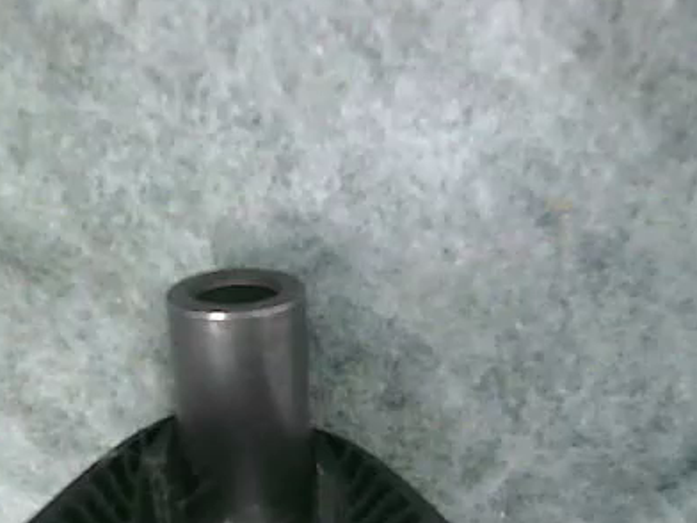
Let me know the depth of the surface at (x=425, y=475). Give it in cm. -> 12.4 centimetres.
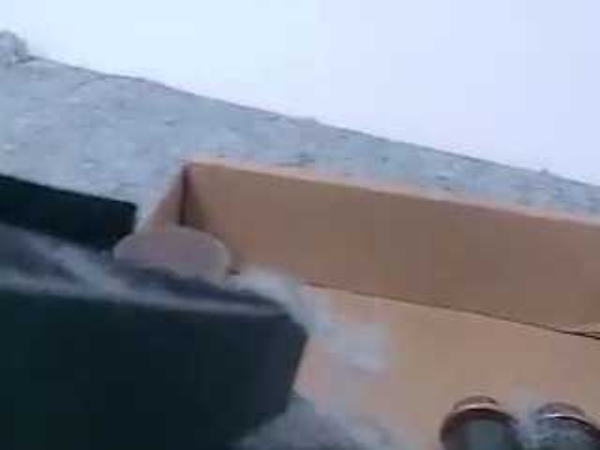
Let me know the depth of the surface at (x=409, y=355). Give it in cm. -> 27.2 centimetres.
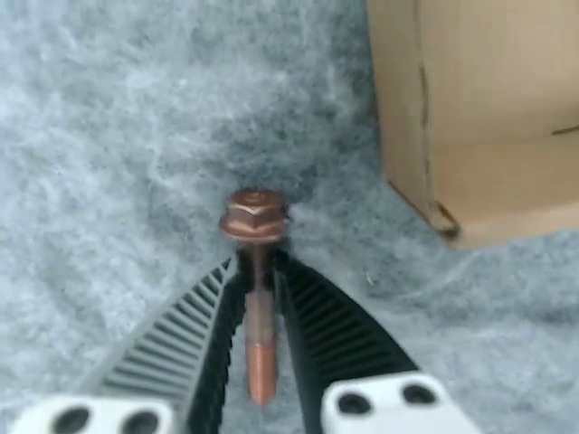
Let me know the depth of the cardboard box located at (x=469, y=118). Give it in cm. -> 11.2 centimetres.
